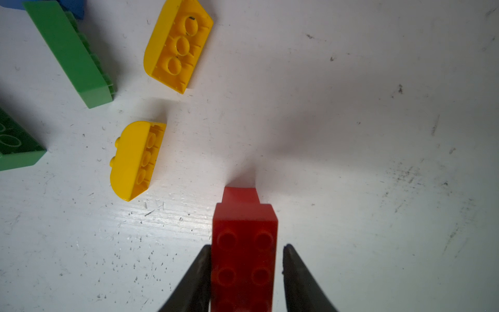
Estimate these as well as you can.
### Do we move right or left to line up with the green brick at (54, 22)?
Left

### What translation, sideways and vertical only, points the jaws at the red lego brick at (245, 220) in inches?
0.1 inches to the left / 1.0 inches up

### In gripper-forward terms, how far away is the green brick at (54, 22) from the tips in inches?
3.5 inches

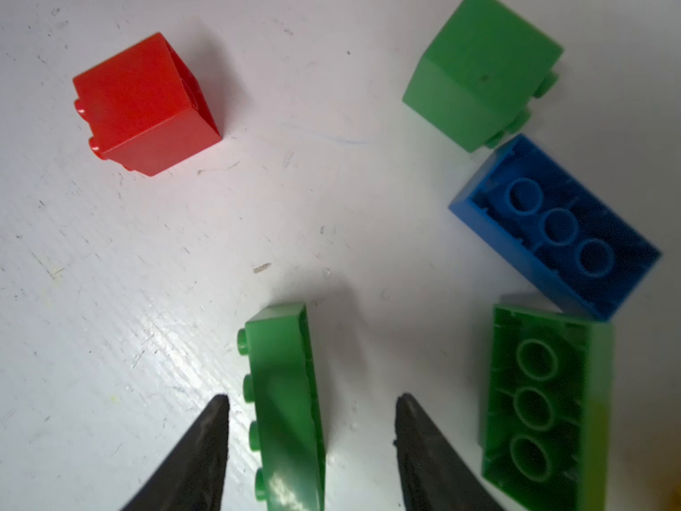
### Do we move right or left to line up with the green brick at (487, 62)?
Right

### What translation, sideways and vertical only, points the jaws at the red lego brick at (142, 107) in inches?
2.5 inches to the left / 3.1 inches up

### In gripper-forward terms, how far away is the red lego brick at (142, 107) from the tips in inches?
2.3 inches

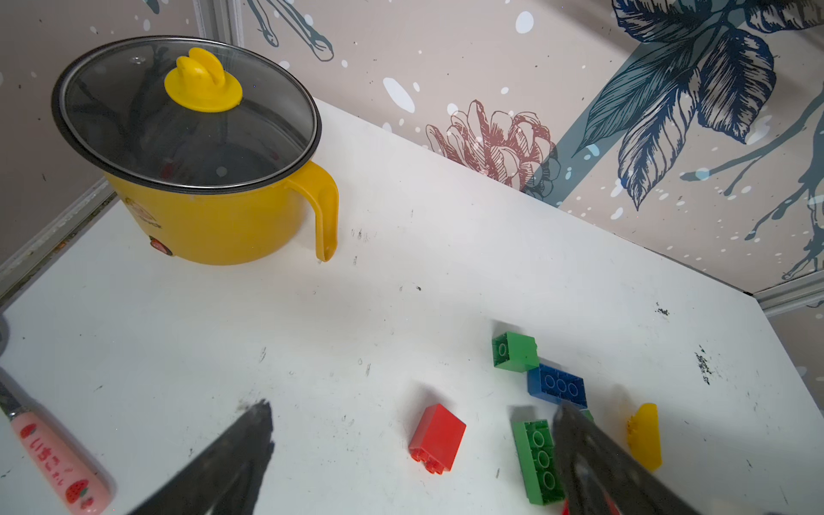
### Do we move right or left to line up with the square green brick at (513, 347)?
Right

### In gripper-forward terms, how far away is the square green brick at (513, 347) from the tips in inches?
7.1 inches

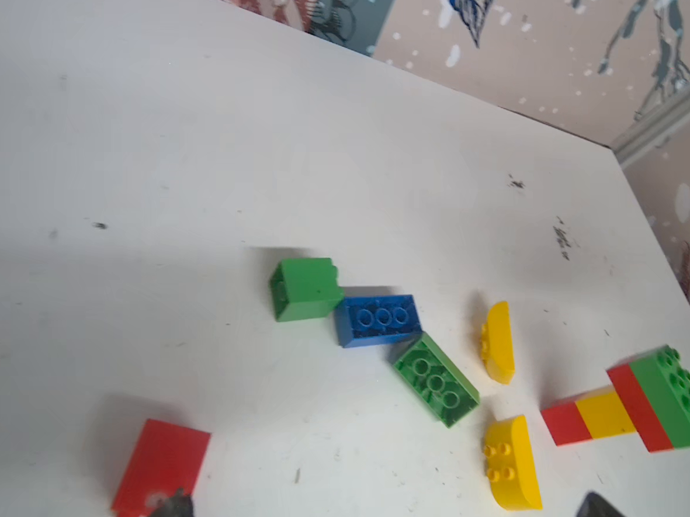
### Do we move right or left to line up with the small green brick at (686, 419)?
Right

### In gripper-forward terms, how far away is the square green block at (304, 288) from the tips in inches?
6.9 inches

